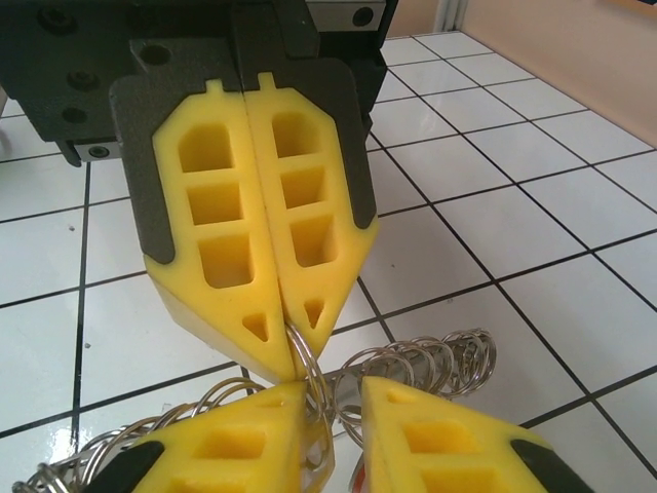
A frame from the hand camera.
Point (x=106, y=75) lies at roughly 9.6 cm from the camera.
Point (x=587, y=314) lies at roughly 29.9 cm from the camera.
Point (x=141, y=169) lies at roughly 8.0 cm from the camera.
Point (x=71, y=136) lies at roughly 11.0 cm from the camera.
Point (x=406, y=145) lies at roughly 45.1 cm from the camera.
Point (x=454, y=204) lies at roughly 38.2 cm from the camera.
